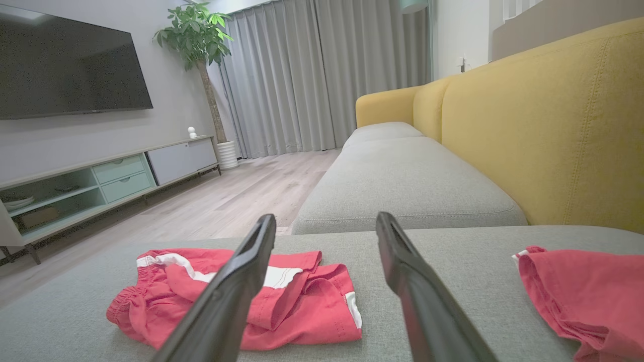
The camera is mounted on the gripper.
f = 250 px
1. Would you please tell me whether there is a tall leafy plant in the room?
Yes, there is a tall leafy plant in the room.
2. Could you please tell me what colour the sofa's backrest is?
The sofa's backrest is yellow.
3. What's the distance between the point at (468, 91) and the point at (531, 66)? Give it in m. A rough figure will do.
~0.4m
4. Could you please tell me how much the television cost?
Sorry, I can't tell from the photo.
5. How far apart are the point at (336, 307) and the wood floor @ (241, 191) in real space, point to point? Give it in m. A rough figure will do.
~2.1m
